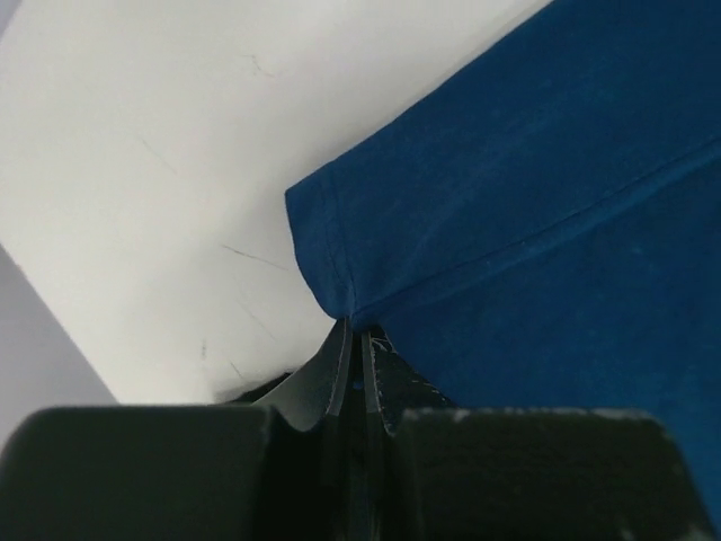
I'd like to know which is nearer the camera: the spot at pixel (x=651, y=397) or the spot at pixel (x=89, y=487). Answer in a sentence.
It's the spot at pixel (x=89, y=487).

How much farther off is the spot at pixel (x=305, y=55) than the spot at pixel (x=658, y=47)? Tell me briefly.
1.8 inches.

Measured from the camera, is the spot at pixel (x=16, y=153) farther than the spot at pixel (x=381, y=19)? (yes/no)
Yes.

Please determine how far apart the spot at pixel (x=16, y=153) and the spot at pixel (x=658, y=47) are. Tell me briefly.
Around 13.3 inches, point to point.

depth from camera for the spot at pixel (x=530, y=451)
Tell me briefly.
1.2 inches or so.

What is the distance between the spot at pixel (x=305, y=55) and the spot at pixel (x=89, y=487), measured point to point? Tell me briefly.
Roughly 7.7 inches in a straight line.

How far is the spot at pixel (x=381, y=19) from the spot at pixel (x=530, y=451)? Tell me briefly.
roughly 7.3 inches

